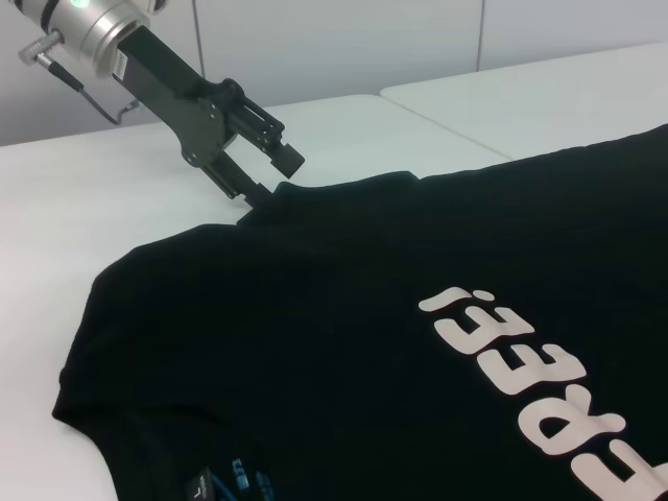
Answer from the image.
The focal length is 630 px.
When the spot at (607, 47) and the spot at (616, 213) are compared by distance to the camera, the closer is the spot at (616, 213).
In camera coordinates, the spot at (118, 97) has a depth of 0.786 m.
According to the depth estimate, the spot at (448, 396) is 0.324 m from the camera.
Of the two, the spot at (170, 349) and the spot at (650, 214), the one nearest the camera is the spot at (170, 349).
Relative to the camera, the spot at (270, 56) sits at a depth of 0.831 m.
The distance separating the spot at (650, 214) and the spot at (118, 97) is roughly 0.612 m.
